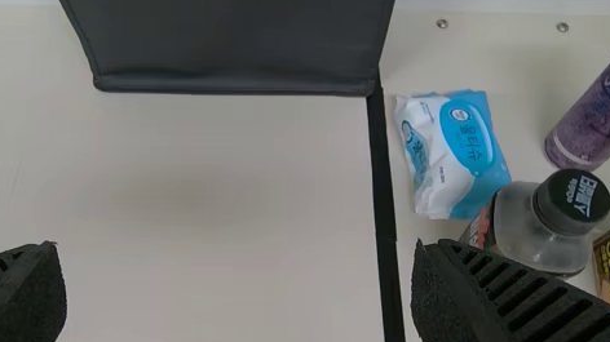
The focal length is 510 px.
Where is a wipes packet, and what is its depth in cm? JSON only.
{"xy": [456, 161], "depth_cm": 44.9}
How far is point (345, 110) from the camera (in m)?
0.533
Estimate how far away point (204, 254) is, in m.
0.461
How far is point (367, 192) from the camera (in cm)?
49.2
